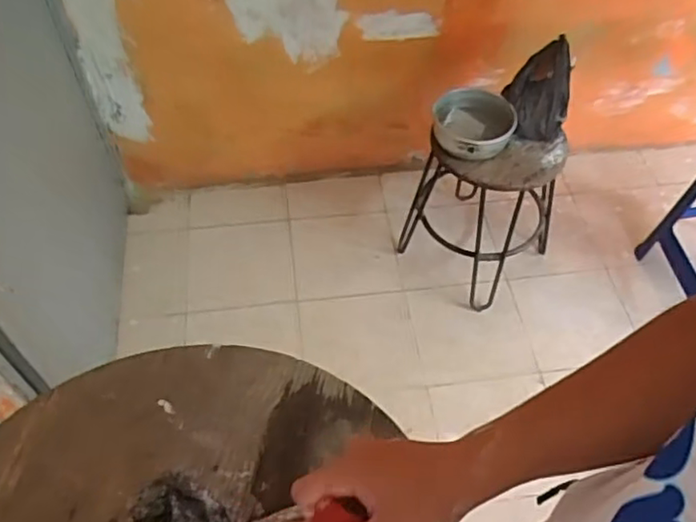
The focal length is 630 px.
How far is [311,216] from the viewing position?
2.020 m

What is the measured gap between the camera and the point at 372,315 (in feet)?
5.808

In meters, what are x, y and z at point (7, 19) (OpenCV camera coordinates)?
(-0.788, -0.559, 1.494)

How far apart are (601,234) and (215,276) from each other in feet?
3.929

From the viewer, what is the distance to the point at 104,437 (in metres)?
0.743

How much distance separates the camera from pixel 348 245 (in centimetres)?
193.3

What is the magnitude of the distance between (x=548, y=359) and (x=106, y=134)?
138.7 cm

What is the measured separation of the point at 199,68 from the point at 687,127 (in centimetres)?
162.4

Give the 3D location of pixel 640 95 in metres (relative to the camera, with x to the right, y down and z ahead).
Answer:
(0.943, -0.534, 2.012)

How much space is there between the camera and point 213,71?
1796 millimetres

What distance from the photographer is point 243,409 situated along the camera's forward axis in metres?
0.760

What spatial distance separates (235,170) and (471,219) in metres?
0.768

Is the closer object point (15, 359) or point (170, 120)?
point (15, 359)

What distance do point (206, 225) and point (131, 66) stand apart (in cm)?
51.0

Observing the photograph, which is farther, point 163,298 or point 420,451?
point 163,298

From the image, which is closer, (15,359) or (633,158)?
(15,359)

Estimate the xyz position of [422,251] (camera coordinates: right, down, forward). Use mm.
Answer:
(222, -27, 1875)

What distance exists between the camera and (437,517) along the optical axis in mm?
432

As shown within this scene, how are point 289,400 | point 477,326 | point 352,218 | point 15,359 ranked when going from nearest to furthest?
1. point 289,400
2. point 15,359
3. point 477,326
4. point 352,218

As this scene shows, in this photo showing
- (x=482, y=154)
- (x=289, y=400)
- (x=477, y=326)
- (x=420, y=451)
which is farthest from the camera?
(x=477, y=326)

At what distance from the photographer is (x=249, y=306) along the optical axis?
1784 mm

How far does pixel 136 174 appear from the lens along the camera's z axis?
1.938 m

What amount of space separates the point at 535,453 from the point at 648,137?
6.673ft
